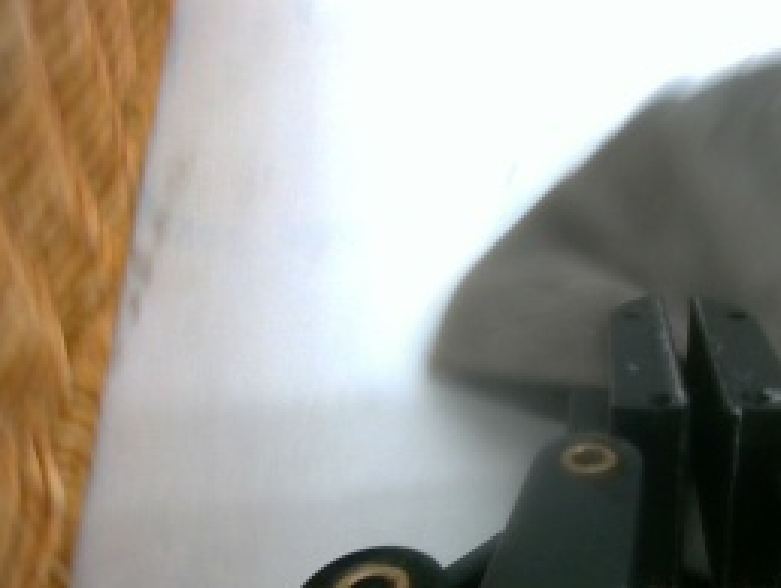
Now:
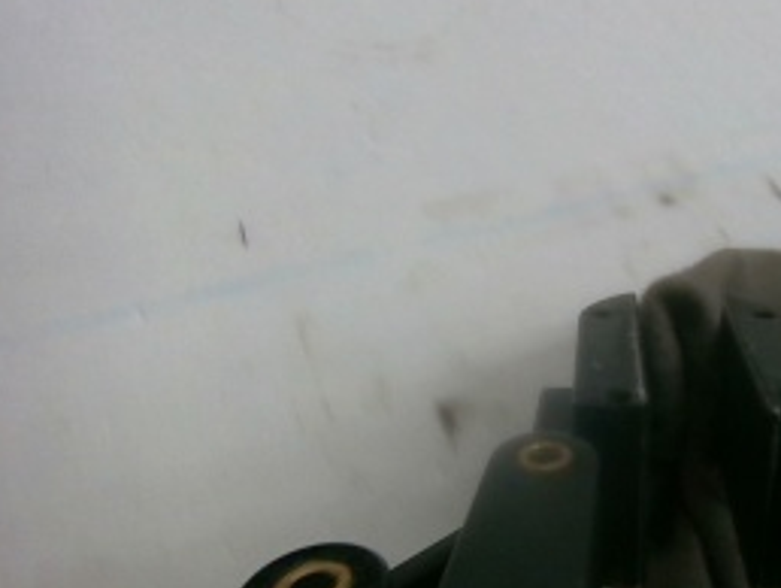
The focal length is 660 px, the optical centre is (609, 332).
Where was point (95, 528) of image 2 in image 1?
[377, 373]
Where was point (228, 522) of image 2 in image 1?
[467, 388]
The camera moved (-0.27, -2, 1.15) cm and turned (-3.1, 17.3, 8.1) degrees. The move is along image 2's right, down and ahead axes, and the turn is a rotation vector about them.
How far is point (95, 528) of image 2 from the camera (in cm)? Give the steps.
Match in image 1: (377, 373)
Lens distortion: small
Corrected for the turn = (377, 373) rotated by (3.1, -17.3, -8.1) degrees = (127, 395)
Parallax in y = 395 - 528 = -133 px
Pixels from centre = 395 - 332 = 63 px
Depth = (focal length · move down - pixels from centre · move ahead) / parallax = (660 · (-2) - 63 · 1.15) / (-133) = (-1320 - 72.45) / (-133) = -1392.45 / (-133) = 10.5 cm
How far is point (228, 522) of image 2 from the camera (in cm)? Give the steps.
Match in image 1: (467, 388)
Lens distortion: small
Corrected for the turn = (467, 388) rotated by (3.1, -17.3, -8.1) degrees = (247, 393)
Parallax in y = 393 - 522 = -129 px
Pixels from centre = 393 - 332 = 61 px
Depth = (focal length · move down - pixels from centre · move ahead) / parallax = (660 · (-2) - 61 · 1.15) / (-129) = (-1320 - 70.15) / (-129) = -1390.15 / (-129) = 10.8 cm
